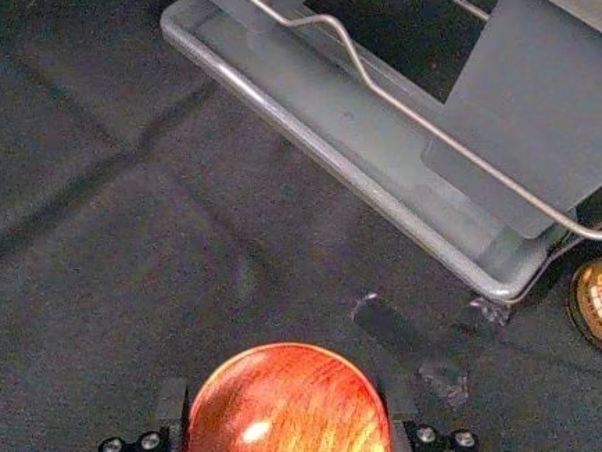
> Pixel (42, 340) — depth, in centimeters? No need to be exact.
25 centimeters.
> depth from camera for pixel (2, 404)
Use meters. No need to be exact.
0.23 meters.
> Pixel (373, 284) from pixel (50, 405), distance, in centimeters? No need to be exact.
16 centimeters.
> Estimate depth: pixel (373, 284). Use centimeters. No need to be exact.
27 centimeters.
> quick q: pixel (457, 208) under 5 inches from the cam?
No.
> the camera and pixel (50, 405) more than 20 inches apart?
No.
